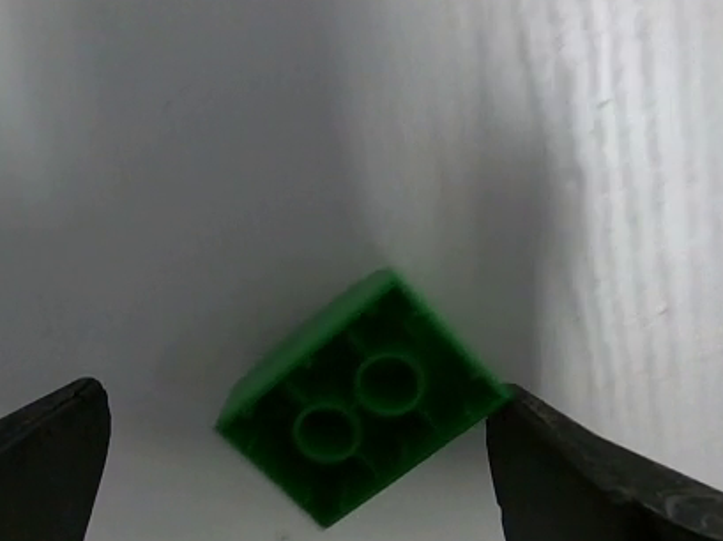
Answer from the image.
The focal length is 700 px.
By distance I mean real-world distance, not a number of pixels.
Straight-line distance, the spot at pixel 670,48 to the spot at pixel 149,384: 4.9 in.
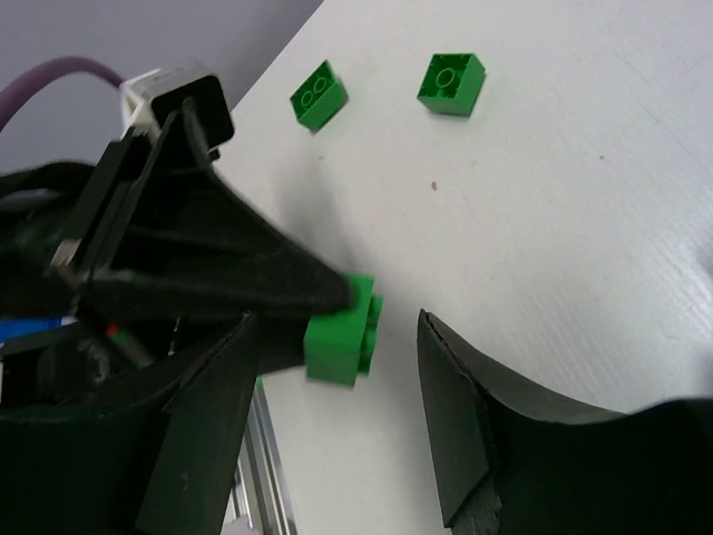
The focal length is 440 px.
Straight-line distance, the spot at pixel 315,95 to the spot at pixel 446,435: 13.1 in.
